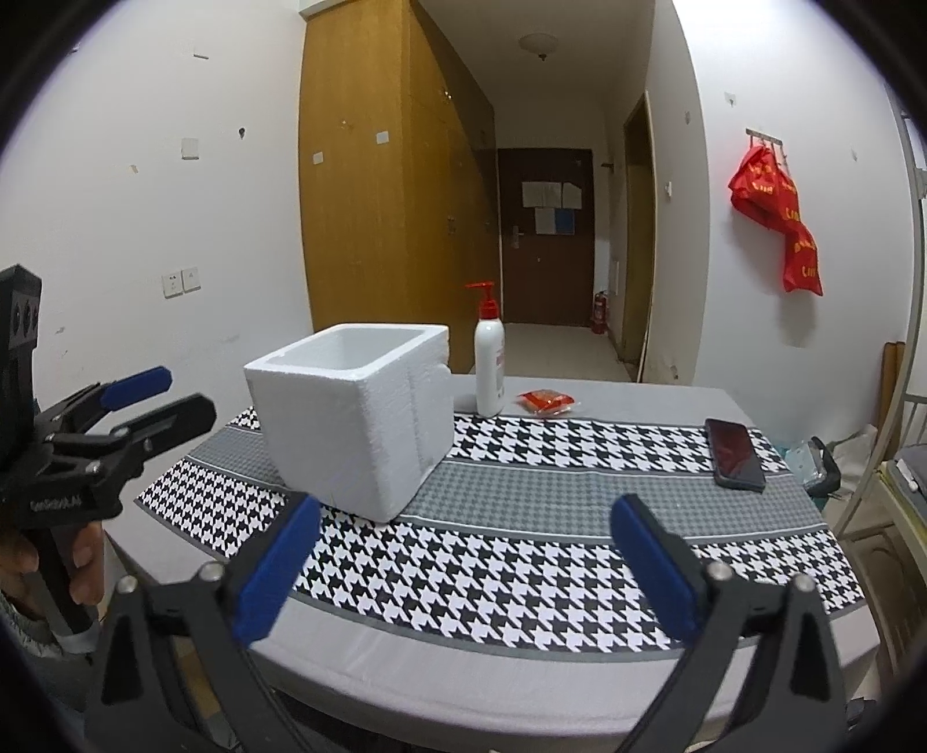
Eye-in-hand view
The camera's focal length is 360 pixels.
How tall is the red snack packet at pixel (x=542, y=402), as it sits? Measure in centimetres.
About 2.6 cm.
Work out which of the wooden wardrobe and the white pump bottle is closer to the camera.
The white pump bottle.
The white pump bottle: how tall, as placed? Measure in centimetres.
About 16.4 cm.
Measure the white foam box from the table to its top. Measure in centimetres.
About 16.3 cm.
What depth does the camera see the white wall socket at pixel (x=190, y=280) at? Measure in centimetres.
About 97.2 cm.
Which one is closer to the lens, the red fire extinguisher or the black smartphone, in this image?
The black smartphone.
